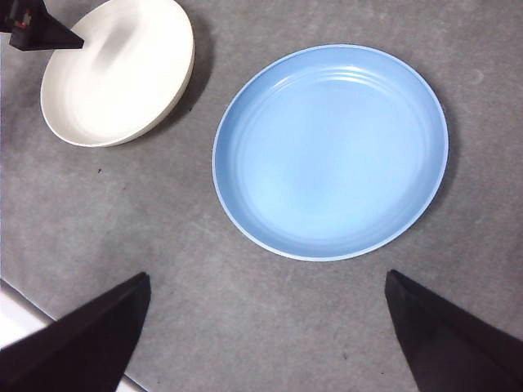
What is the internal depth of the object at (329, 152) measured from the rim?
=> 2.2 centimeters
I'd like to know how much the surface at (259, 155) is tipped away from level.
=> 7 deg
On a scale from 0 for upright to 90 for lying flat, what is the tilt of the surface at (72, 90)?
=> 68 deg
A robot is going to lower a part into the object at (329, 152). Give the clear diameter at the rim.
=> 18.2 centimeters
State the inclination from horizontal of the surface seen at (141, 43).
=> 8 deg
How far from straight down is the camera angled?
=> 25 deg
